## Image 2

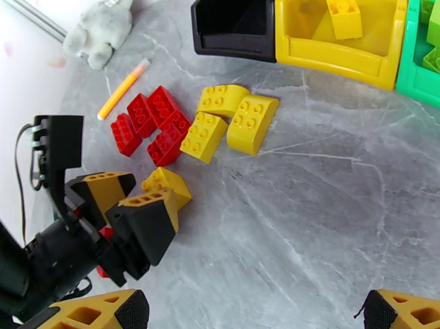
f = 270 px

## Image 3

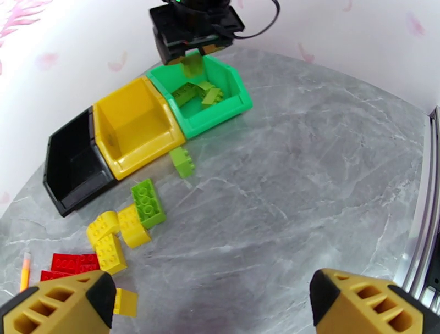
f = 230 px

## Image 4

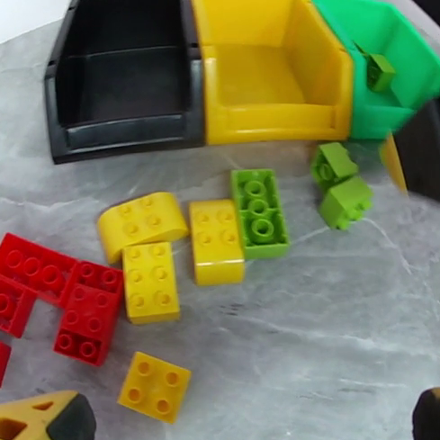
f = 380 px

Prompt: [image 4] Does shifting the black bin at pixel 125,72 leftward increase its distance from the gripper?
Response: Yes

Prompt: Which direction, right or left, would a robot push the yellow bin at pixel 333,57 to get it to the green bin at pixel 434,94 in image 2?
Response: Right

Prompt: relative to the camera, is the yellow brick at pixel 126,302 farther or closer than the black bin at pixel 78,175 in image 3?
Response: Closer

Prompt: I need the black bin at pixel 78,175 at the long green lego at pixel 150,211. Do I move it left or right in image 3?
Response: Right

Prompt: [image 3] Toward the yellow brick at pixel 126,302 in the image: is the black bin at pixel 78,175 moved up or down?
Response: Down

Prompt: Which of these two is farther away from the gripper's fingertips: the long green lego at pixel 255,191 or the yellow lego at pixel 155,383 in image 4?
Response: The long green lego

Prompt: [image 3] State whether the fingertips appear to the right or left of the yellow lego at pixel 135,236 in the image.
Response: Right

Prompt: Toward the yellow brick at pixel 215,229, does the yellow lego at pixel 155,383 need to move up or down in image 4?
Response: Up

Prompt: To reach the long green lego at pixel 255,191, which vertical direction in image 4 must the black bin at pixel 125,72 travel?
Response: Down

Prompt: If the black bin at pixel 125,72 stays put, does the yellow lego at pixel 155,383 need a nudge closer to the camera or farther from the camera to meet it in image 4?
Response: Farther

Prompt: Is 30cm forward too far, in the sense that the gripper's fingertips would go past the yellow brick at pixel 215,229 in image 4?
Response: Yes

